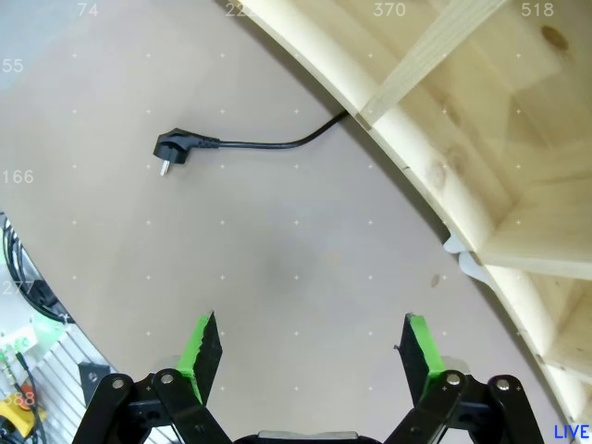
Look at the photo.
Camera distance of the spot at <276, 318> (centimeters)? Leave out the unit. 36.5
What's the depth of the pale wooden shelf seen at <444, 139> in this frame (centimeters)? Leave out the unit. 31.2
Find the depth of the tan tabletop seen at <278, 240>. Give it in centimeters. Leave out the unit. 36.7
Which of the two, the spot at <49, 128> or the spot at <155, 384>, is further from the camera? spot at <49, 128>
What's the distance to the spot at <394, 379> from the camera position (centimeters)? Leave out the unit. 37.7
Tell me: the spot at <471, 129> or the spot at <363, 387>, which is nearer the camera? spot at <471, 129>
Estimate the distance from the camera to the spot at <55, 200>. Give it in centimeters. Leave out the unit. 34.0
